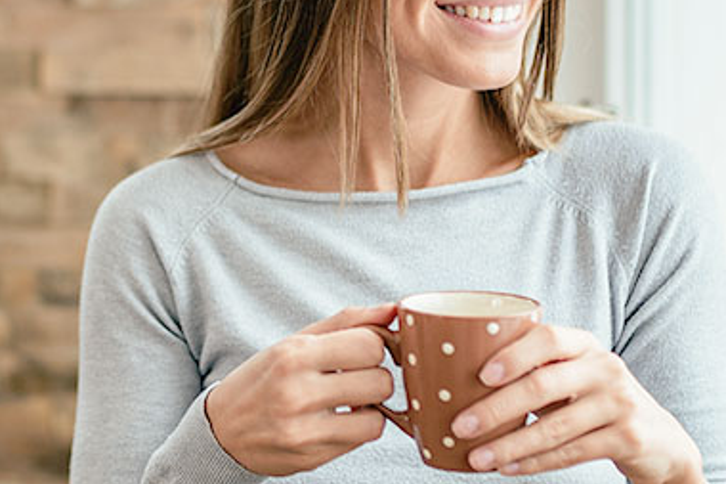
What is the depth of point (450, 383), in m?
0.747
